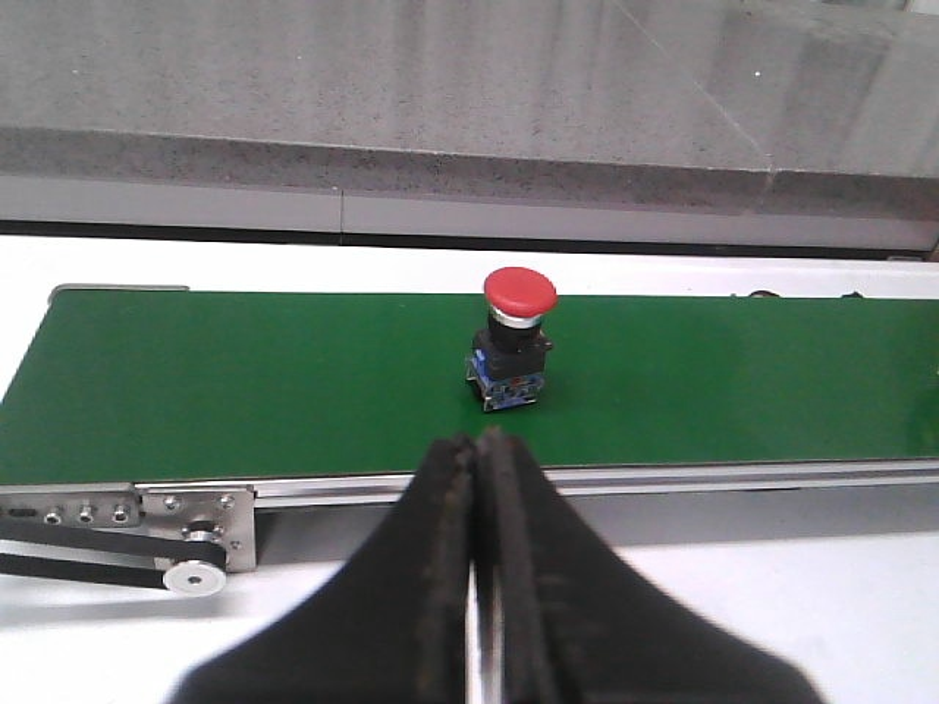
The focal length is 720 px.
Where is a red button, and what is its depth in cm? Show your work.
Position in the image: (520, 292)
Edge pixels: (484, 292), (555, 292)
Size in pixels = 555 − 484 = 71 px
Physical size ≈ 3.6 cm
Depth = focal length × physical size / size in pixels = 720 × 3.6 / 71 = 36.5 cm
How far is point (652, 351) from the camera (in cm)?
45.3
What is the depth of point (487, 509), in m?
0.11
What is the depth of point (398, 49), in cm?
76.0
